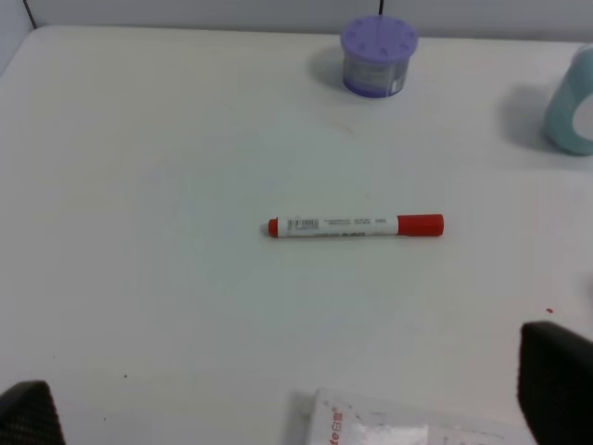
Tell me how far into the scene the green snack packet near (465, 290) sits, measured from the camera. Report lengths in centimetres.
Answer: Not in this picture
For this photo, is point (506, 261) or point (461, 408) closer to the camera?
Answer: Point (461, 408)
